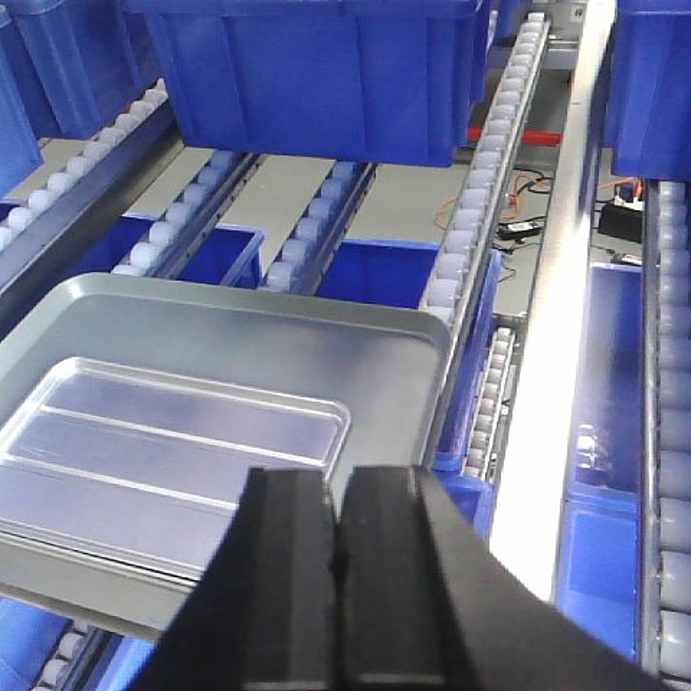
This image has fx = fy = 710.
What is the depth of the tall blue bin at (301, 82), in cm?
71.7
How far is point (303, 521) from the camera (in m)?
0.098
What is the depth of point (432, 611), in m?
0.082
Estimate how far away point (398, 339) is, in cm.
51.3
